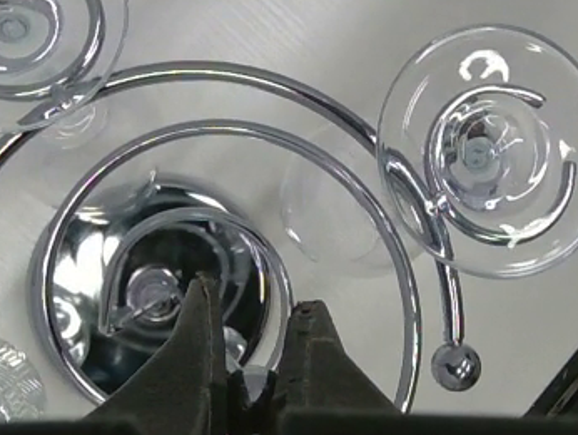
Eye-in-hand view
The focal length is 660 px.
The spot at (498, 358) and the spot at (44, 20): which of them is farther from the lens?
The spot at (498, 358).
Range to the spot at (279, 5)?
~16.9 inches.
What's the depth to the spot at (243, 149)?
~16.5 inches.
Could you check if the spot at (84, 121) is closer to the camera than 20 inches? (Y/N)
Y.
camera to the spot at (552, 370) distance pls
~18.9 inches.
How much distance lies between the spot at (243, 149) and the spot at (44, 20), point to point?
~9.7 inches.
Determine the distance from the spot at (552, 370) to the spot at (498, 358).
~1.8 inches.
